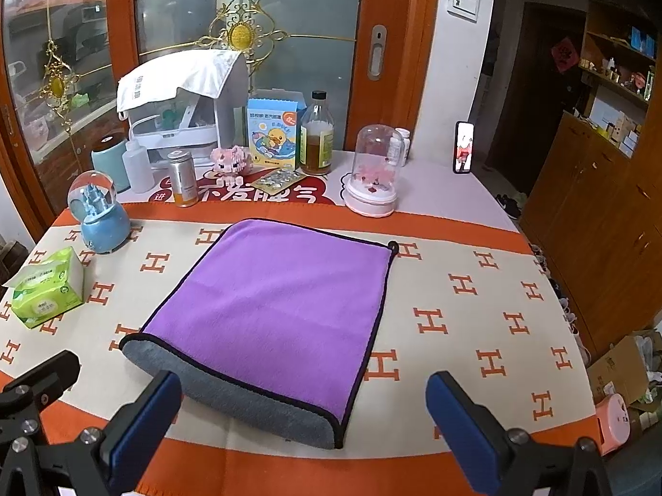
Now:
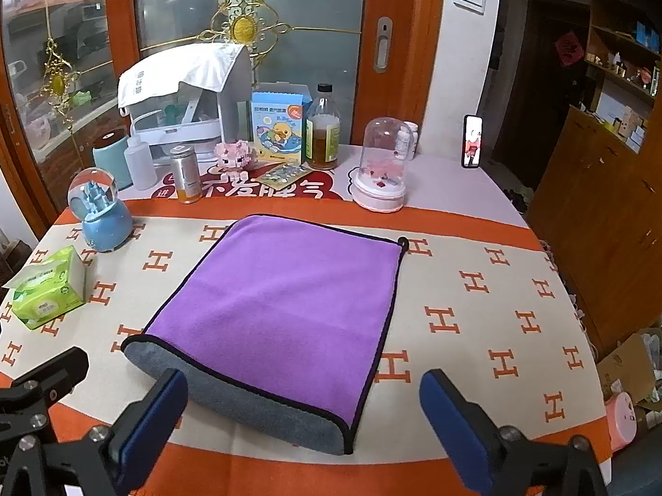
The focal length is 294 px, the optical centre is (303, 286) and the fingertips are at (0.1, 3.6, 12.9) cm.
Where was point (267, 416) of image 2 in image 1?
[261, 411]
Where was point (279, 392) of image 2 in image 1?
[273, 389]
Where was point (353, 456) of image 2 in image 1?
[343, 450]
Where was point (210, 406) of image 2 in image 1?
[206, 402]
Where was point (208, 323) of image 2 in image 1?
[205, 321]
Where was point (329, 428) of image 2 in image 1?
[320, 423]
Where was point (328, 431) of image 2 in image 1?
[320, 426]
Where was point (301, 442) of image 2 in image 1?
[293, 436]
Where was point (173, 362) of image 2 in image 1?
[169, 359]
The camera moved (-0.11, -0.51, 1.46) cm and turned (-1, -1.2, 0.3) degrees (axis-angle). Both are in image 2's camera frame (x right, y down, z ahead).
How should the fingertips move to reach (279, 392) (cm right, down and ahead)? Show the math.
In image 1: (273, 389)
Lens distortion: small
Without the rotation = (273, 389) rotated by (1, 1.2, -0.3) degrees = (280, 383)
Parallax in y = 383 - 392 = -9 px, too small to triangulate
Depth ≈ 31.3 cm
Right of the camera ≈ -2.6 cm
Down from the camera ≈ 11.8 cm
Offset = (right, down, depth) - fingertips = (-2.6, 11.8, 31.3) - (0.1, 3.6, 12.9) = (-2.7, 8.2, 18.4) cm
Between the fingers? no
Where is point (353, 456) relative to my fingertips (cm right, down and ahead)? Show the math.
In image 1: (343, 450)
Lens distortion: too large to triangulate
Depth ≈ 27.1 cm
Right of the camera ≈ 5.3 cm
Down from the camera ≈ 18.0 cm
Offset = (right, down, depth) - fingertips = (5.3, 18.0, 27.1) - (0.1, 3.6, 12.9) = (5.2, 14.4, 14.2) cm
Between the fingers? no
